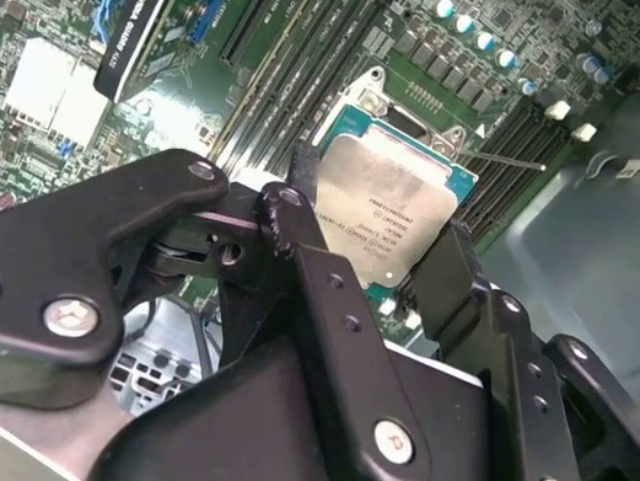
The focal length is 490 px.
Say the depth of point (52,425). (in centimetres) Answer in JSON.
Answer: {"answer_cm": 5.9}
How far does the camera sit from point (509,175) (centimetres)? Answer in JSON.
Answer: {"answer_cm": 27.7}
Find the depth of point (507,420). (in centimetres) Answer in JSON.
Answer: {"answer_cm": 7.8}
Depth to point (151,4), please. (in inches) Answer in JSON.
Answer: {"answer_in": 6.9}
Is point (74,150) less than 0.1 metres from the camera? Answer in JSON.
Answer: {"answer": false}
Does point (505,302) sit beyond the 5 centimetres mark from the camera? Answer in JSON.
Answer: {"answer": true}
